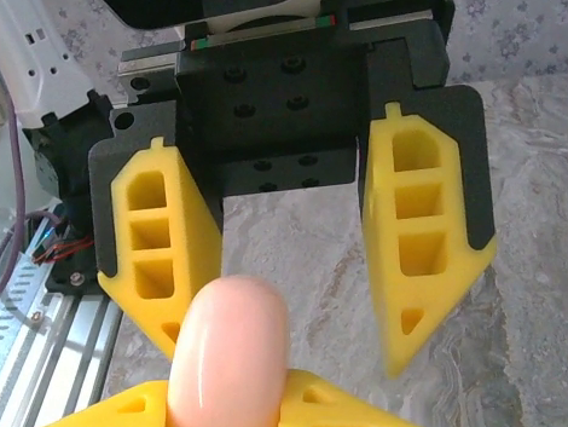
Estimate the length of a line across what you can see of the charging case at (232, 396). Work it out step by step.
Real span ~ 1.9 cm
Endpoints: (168, 391), (280, 400)
Span in the image = sqrt((280 - 168)**2 + (400 - 391)**2) = 112 px
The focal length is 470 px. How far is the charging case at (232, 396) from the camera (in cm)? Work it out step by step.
Distance = focal length * real span / span in the image = 470 * 1.9 / 112 = 8.0 cm
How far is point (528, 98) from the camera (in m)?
0.599
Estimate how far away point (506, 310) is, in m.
0.376
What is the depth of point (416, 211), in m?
0.116
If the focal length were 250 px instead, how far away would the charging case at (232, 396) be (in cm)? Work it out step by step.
Distance = focal length * real span / span in the image = 250 * 1.9 / 112 = 4.2 cm
